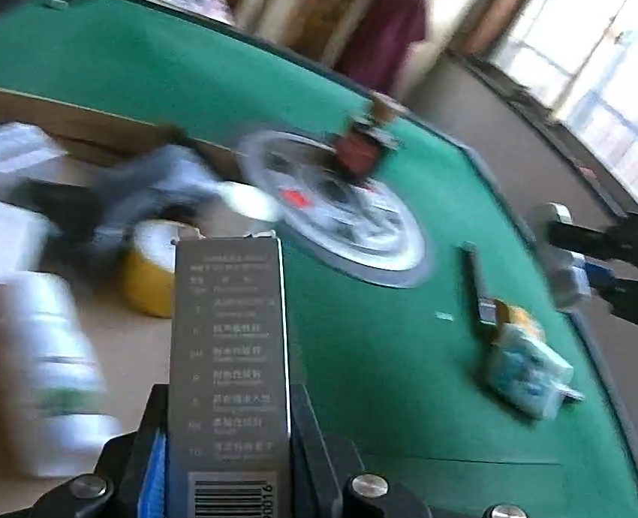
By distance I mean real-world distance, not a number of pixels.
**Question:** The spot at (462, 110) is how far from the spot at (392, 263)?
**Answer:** Roughly 177.1 centimetres.

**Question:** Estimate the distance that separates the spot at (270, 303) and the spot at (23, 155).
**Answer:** Roughly 17.7 centimetres.

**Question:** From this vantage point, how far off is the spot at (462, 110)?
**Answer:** Roughly 193.3 centimetres.

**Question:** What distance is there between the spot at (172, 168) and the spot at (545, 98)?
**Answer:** Roughly 192.3 centimetres.

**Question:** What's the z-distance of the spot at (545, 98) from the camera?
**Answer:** Roughly 171.7 centimetres.

